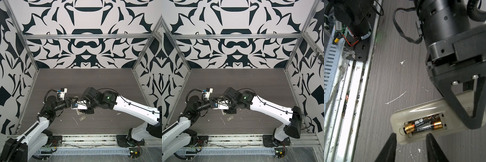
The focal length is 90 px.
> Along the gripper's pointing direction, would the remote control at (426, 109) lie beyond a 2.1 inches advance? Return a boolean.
False
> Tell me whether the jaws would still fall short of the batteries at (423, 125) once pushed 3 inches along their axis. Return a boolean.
False
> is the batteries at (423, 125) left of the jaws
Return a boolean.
False
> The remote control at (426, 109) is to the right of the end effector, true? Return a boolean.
True
